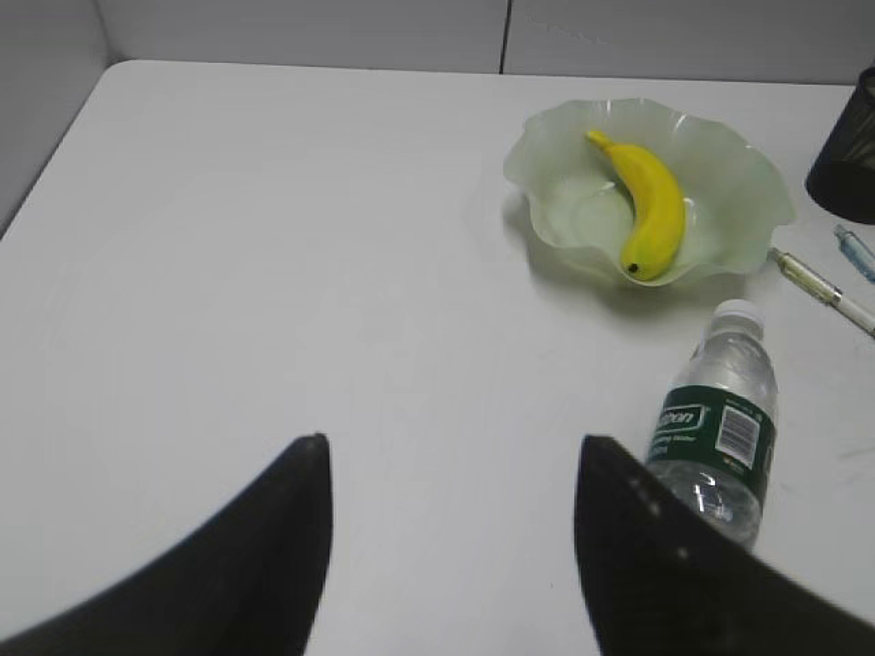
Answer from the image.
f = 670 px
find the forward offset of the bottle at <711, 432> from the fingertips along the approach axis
20.7 cm.
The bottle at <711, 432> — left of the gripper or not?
No.
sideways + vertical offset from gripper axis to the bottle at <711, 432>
Right: 13.9 cm / down: 11.4 cm.
